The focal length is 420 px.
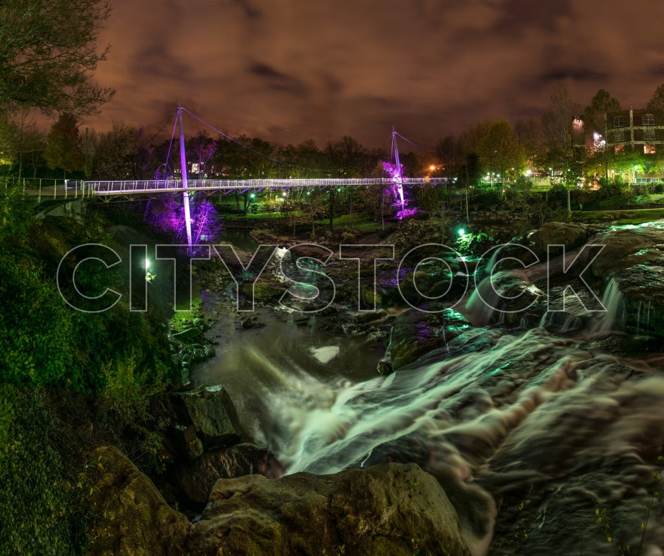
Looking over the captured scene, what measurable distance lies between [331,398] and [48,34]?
1438 centimetres

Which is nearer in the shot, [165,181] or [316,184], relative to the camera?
[165,181]

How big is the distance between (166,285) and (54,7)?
12.5 metres

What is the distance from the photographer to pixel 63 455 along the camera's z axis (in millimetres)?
6512

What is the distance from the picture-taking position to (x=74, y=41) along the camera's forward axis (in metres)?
13.7

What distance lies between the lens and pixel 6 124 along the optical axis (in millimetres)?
26297

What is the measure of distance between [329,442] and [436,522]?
579cm

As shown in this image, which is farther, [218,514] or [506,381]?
[506,381]

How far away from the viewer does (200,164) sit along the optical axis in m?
53.4

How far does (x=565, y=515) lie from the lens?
20.3 ft

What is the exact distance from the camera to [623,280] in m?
13.8

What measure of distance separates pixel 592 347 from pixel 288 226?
42468mm

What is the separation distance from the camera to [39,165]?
47.5 metres

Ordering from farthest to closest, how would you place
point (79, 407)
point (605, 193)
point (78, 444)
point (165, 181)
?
1. point (605, 193)
2. point (165, 181)
3. point (79, 407)
4. point (78, 444)

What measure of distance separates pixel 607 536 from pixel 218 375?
11.8 metres

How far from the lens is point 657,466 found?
22.1 ft

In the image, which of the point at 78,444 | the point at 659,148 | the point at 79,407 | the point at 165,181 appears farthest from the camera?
the point at 659,148

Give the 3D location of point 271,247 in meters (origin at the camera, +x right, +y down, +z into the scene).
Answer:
(-6.03, -3.03, 42.25)

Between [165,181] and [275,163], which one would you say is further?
[275,163]

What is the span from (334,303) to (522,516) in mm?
17032

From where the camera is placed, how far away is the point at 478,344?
566 inches

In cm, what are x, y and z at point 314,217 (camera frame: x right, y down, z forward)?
(-238, -805, 5672)

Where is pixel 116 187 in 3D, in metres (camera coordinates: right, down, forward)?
(-15.23, -6.41, 30.02)
